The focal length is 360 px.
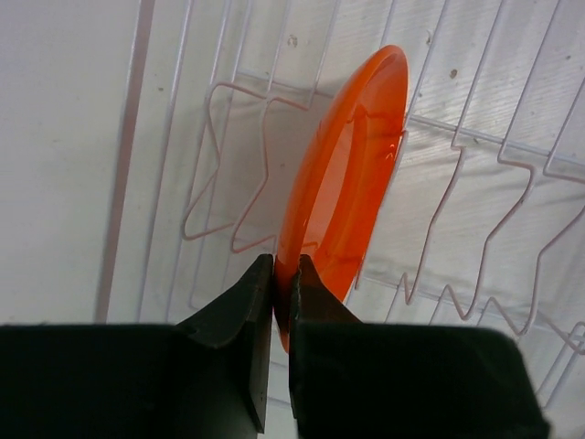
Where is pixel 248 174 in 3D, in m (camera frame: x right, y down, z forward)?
(-0.034, -0.036, 0.256)

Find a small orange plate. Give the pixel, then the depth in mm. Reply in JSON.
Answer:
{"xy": [353, 174], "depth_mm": 218}

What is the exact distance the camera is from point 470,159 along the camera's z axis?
9.45 inches

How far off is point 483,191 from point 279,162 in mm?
142

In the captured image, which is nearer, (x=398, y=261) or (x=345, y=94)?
(x=345, y=94)

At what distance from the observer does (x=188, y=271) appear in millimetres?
278

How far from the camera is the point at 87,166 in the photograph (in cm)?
26.6

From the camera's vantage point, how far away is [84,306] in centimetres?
29.5

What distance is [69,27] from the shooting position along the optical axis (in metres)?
0.244

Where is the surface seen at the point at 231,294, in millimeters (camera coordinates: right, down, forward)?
(-18, 19, 100)

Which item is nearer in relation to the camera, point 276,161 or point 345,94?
point 345,94

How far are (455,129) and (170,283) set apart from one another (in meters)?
0.238

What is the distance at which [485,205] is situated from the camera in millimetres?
246

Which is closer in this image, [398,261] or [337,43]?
[337,43]

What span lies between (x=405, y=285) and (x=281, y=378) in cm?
12.7

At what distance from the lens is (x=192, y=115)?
25.0 cm

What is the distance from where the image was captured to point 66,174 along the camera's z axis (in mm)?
269

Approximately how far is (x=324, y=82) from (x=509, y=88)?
4.71 inches
